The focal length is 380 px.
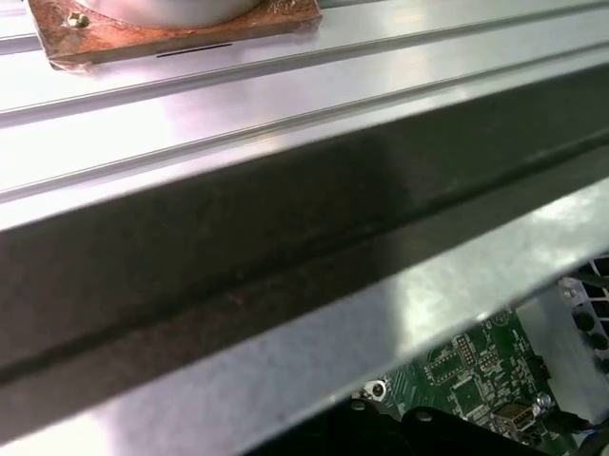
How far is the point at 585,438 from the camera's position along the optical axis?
0.19 metres

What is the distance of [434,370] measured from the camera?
0.623 feet

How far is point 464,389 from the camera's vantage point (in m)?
0.19

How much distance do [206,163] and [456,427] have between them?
163 millimetres

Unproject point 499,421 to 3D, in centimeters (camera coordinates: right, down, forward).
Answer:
(10.1, 9.8, 19.2)

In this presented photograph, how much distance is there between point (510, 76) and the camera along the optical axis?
281 millimetres

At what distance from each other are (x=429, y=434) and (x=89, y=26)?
0.768 ft

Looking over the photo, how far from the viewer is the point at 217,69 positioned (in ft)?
0.71

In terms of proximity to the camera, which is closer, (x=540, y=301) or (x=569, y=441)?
(x=569, y=441)

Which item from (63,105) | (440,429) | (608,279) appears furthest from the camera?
(608,279)

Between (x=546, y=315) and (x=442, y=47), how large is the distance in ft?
0.64

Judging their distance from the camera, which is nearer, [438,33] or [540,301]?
[540,301]

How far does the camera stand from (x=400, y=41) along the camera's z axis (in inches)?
10.17

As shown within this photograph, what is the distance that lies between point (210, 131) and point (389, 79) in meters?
0.12

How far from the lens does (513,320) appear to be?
21.1 cm

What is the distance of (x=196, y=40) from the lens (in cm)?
21.2

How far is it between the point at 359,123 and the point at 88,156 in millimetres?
152

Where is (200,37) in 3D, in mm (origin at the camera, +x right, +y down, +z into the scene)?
(-58, -110, 211)

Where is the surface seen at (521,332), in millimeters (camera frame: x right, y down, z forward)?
(123, 56, 210)

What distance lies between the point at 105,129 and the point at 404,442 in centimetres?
19.0

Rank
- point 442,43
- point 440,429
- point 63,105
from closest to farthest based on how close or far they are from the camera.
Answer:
point 440,429 → point 63,105 → point 442,43

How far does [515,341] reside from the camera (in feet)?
0.68

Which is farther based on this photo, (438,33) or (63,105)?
(438,33)
